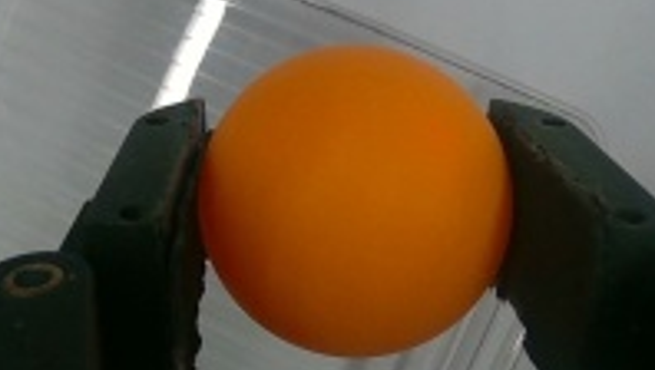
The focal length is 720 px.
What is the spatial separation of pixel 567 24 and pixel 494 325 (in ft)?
0.348

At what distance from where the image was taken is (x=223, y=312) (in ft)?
0.891

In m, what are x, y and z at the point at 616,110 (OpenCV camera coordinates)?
(0.097, -0.025, 0.245)

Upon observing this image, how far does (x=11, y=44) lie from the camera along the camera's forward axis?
0.904ft

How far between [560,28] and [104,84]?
16.8 cm

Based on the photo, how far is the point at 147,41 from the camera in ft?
0.875

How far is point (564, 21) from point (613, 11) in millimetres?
16

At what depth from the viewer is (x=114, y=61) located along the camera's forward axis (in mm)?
269

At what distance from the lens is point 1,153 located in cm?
28.0

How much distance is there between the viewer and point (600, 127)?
24.6 centimetres

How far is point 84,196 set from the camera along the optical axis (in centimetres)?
27.5

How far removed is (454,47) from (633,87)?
6.0 centimetres

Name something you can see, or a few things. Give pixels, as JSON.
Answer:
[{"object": "ball", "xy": [355, 199]}]

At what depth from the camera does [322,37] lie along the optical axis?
25.7 centimetres

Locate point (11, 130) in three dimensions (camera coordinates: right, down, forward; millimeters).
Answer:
(-126, -22, 278)
